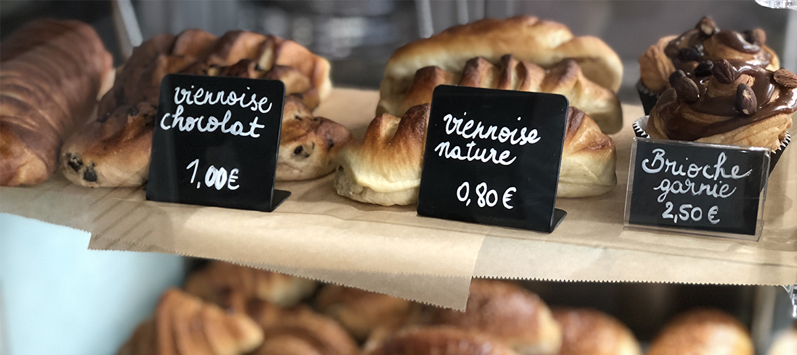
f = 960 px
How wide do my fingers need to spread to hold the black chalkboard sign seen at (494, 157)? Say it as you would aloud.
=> Seven centimetres
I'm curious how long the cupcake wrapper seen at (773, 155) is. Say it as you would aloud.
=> Eight centimetres
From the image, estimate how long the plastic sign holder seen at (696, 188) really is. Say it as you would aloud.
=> Seven centimetres
